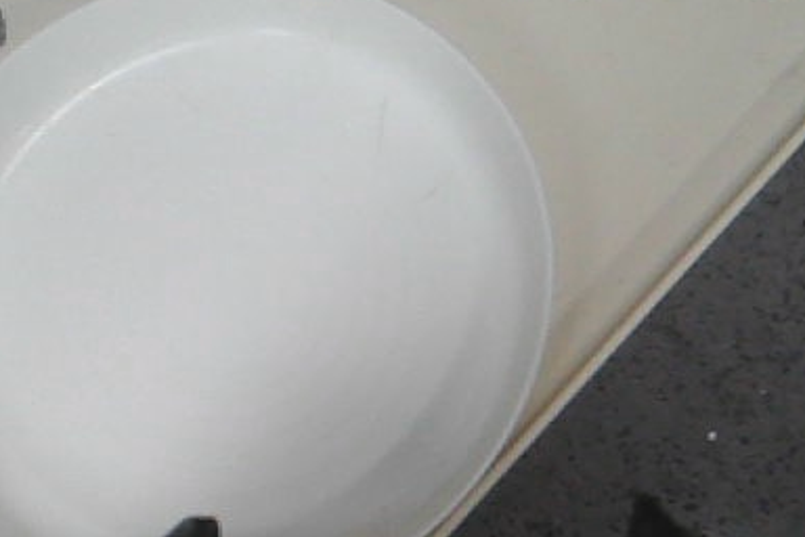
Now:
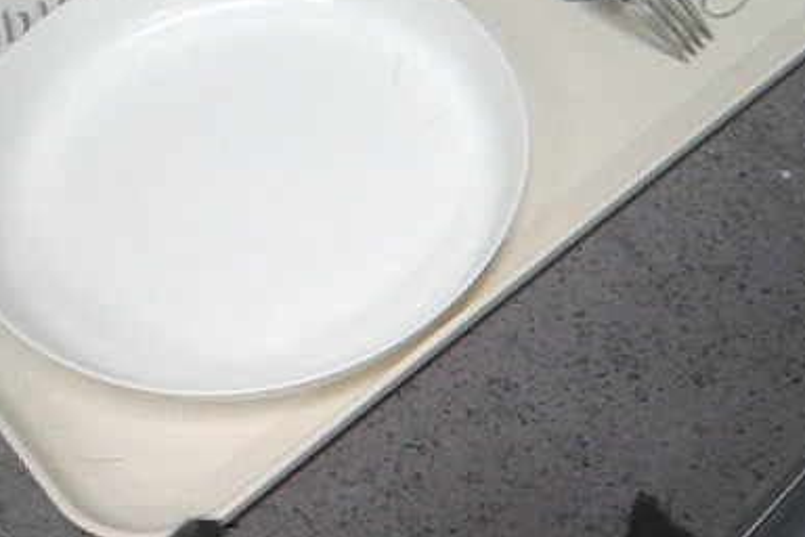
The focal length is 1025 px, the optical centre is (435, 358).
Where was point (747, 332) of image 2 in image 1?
out of view
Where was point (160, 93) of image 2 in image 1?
[105, 181]
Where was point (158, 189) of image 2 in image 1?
[124, 316]
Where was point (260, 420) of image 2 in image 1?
out of view
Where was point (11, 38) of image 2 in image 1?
out of view
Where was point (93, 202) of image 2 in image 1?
[54, 340]
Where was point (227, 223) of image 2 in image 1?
[210, 354]
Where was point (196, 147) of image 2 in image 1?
[158, 254]
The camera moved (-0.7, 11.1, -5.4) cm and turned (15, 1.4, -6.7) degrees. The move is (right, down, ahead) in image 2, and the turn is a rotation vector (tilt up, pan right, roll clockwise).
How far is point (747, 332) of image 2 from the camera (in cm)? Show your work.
Match in image 1: out of view, so can't triangulate
Depth by eye ≈ 31.4 cm
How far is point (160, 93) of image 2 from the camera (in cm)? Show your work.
Match in image 1: (105, 181)
Lens distortion: small
Corrected for the turn = (105, 181) rotated by (-15, -1.4, 6.7) degrees = (90, 412)
Disparity in y = 412 − 93 = 319 px
Pixels from centre = 412 − 358 = 54 px
Depth = (focal length × move down − pixels from centre × move ahead) ÷ disparity = (1025 × 11.1 − 54 × (-5.4)) ÷ 319 = (11377.5 − (-291.6)) ÷ 319 = 11669.1 ÷ 319 = 36.6 cm
